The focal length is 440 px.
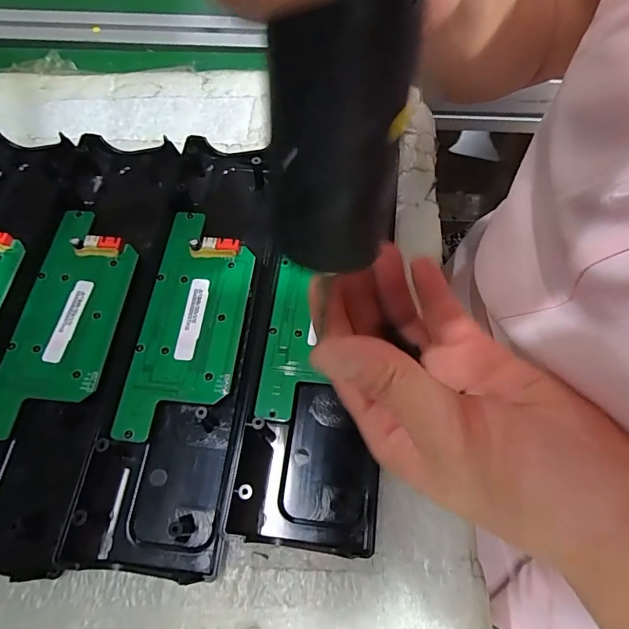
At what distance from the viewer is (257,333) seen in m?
0.24

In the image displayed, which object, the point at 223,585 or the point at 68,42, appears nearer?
the point at 223,585

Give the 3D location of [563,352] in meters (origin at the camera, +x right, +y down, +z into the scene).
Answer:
(0.100, 0.015, 0.176)

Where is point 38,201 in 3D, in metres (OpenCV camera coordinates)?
(-0.178, -0.073, 0.282)

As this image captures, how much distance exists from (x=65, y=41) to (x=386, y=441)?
0.42 metres

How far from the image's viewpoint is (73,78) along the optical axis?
0.34 m

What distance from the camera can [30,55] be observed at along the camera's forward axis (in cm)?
36.2

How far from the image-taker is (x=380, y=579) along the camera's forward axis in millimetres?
198

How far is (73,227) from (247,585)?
0.730 feet

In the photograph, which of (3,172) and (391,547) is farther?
(3,172)

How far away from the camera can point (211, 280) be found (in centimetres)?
25.4

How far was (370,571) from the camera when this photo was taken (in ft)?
0.66

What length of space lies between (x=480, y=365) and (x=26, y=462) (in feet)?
0.72

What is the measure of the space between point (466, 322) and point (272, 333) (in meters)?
0.10

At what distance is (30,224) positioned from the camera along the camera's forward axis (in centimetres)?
27.3

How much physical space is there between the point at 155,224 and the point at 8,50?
0.24 m

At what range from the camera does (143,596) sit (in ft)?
0.65

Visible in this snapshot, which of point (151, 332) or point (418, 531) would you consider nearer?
point (418, 531)

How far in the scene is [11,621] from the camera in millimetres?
191

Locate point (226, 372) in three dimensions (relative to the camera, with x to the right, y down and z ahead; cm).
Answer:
(-4.6, 3.0, 23.0)

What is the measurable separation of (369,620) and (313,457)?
0.07m

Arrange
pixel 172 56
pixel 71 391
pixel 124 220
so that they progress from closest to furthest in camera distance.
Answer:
pixel 71 391 < pixel 124 220 < pixel 172 56

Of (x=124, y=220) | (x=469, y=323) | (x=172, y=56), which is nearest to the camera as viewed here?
(x=469, y=323)
